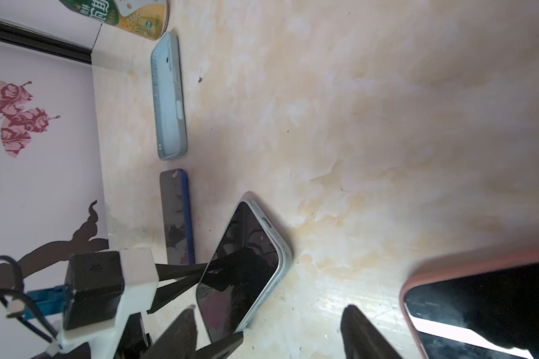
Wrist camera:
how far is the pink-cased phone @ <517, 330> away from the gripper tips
About 10.4 cm
